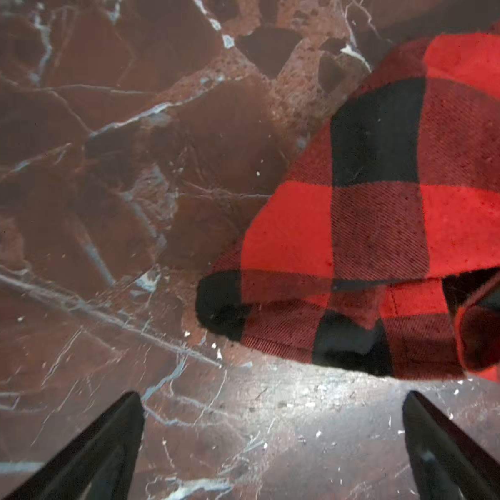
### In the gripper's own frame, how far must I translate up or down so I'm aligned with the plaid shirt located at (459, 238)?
36 mm up

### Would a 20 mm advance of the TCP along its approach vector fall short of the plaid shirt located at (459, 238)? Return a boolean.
true

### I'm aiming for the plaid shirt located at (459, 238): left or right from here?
right

